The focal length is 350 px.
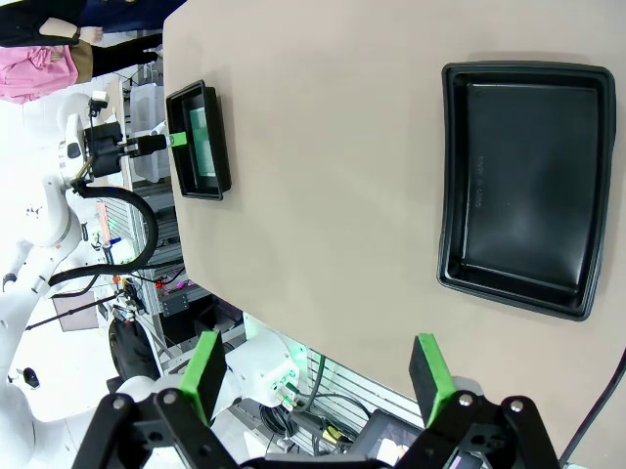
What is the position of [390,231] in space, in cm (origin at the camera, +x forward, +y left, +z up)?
(35.9, -8.1, 1.4)

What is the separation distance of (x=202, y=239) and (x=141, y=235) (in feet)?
3.512

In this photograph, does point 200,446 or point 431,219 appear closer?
point 200,446

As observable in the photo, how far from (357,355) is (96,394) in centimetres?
278.6

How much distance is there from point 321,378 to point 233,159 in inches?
20.14

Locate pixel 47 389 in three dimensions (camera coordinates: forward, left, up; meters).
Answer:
(2.033, 2.111, -1.156)

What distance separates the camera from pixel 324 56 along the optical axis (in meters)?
0.353

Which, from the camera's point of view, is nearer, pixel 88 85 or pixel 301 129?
pixel 301 129

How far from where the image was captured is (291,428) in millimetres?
864

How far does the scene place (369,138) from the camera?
1.134ft

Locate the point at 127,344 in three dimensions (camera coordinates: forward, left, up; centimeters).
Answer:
(161.8, 97.7, -53.0)

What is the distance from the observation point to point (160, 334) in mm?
2176

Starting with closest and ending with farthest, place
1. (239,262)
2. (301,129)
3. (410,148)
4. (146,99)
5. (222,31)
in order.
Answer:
1. (410,148)
2. (301,129)
3. (222,31)
4. (239,262)
5. (146,99)

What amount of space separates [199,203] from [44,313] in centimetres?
248.8

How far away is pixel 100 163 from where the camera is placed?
0.494m

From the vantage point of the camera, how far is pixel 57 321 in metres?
2.272

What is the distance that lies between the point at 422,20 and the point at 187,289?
178.8cm

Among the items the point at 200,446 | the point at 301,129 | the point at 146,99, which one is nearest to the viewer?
the point at 200,446

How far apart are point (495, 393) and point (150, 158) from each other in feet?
5.730

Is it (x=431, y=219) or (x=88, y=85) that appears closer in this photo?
(x=431, y=219)

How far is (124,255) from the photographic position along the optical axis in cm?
158.0

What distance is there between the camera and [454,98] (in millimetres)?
246

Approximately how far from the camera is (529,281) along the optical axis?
26.0cm
